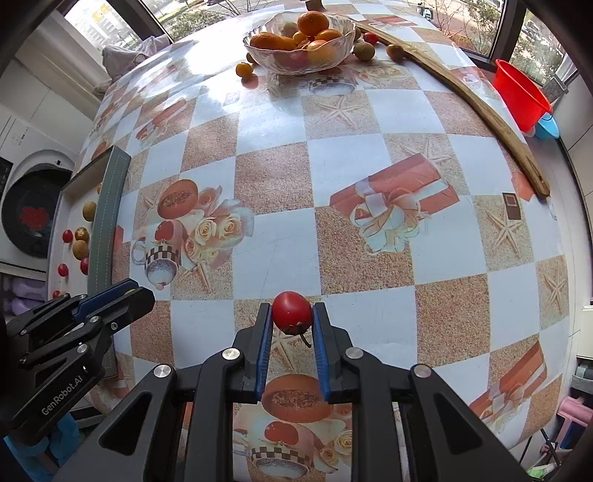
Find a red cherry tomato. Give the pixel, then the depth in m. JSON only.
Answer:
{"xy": [292, 312], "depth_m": 0.111}

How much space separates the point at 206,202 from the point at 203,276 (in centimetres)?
6.5

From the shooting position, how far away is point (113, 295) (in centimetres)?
13.0

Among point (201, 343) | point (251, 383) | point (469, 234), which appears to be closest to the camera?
point (251, 383)

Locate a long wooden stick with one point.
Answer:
(463, 96)

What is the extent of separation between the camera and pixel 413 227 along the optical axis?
5.77 inches

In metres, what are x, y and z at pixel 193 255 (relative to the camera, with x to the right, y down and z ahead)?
(-0.083, 0.002, 0.182)

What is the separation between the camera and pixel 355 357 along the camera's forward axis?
76mm

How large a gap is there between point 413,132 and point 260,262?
0.172 m

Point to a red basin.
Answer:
(519,95)

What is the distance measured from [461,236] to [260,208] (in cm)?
15.8

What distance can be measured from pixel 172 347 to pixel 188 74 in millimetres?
387

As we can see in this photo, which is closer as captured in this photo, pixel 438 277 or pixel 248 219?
pixel 438 277

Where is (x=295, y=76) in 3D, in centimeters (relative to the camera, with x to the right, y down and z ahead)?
(0.5, -20.0, 20.0)

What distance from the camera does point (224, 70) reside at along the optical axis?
0.763 feet

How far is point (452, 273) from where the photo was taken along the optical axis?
0.438 feet

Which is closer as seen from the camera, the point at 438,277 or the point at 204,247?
the point at 438,277

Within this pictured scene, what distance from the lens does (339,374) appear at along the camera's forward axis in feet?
0.237

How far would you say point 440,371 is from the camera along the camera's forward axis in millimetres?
122

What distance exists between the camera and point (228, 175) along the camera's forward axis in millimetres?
190
